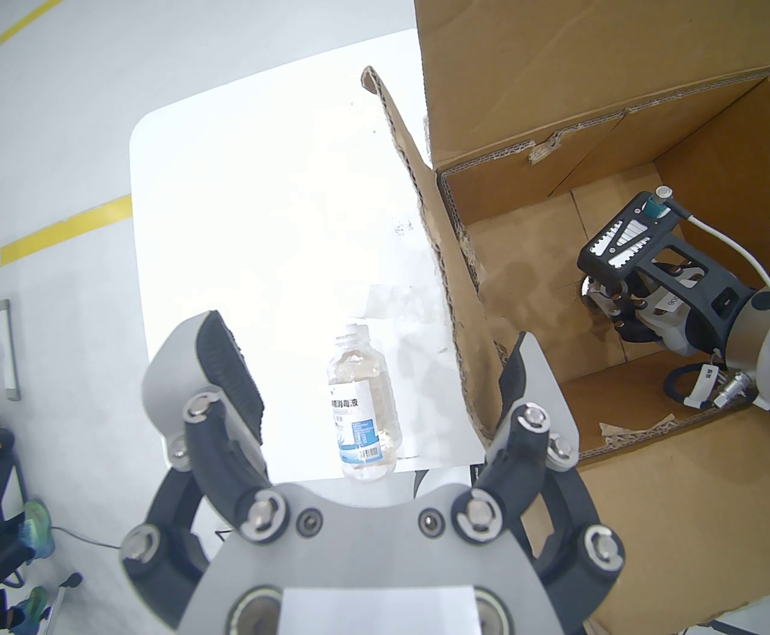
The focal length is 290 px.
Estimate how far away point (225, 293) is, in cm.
40.5
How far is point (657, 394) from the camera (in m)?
0.24
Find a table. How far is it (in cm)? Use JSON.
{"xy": [240, 211], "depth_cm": 40.3}
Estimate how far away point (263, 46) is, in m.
1.05
